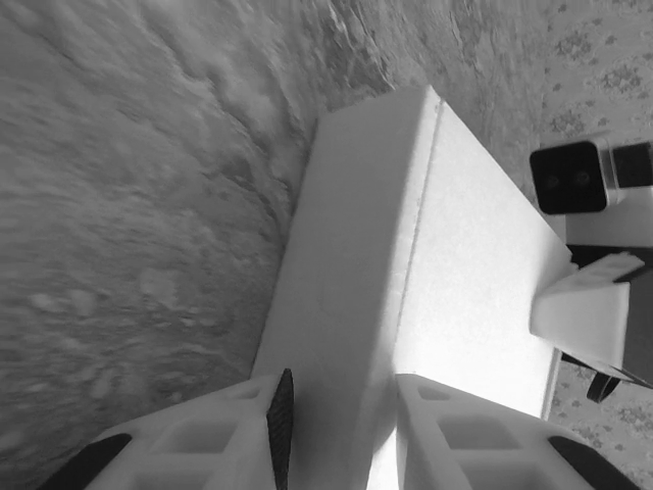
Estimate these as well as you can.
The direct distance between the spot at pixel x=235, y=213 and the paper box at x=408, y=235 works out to 43 mm.
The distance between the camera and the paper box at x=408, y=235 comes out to 93 mm.
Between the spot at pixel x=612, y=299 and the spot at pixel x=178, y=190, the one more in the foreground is the spot at pixel x=178, y=190.
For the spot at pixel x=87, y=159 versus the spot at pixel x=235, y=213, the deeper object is the spot at pixel x=235, y=213.
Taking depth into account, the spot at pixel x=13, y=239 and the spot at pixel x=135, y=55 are 40 mm apart.
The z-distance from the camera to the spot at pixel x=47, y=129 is 65 mm.
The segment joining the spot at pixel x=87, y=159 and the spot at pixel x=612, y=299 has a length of 183 mm.
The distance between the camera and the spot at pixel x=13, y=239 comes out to 62 mm.
